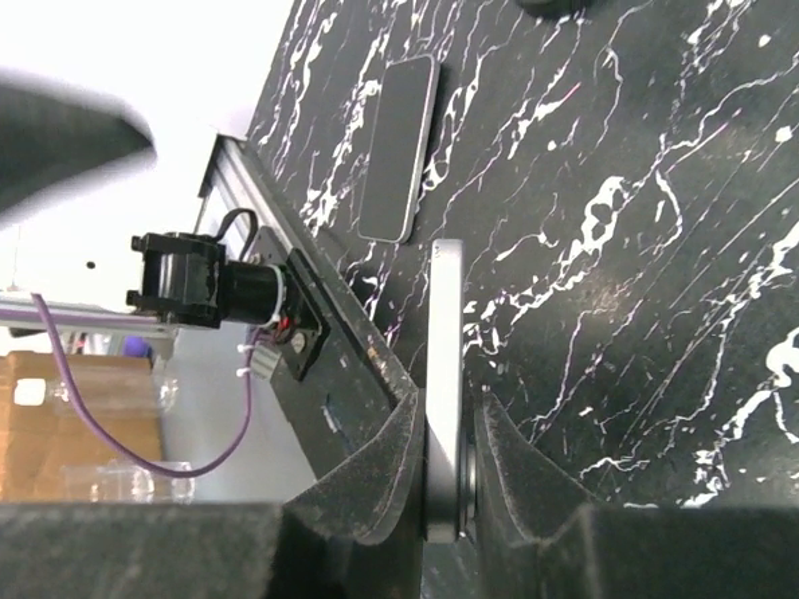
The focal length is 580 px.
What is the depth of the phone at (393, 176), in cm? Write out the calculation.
Physical size: about 14.7 cm
Endpoints: (383, 241), (413, 58)
Apparent size = sqrt((413 - 383)^2 + (241 - 58)^2) = 185 px
Distance = focal length * physical size / apparent size = 580 * 14.7 / 185 = 46.1 cm
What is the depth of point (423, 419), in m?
0.120
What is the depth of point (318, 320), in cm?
54.6
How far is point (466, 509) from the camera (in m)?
0.118
